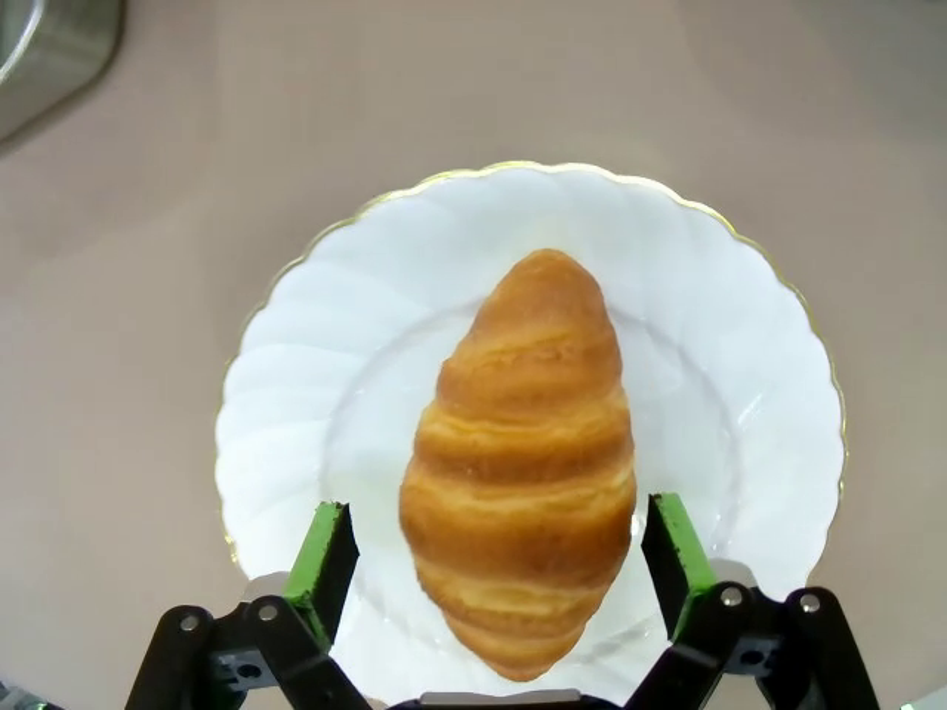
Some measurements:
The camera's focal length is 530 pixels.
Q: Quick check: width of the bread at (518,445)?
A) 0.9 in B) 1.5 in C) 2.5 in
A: C)
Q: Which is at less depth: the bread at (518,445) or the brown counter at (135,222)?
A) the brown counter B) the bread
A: B)
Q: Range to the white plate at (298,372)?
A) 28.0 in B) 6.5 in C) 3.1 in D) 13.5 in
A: B)
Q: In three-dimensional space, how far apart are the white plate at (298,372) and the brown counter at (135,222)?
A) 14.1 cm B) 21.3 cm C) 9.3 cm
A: C)
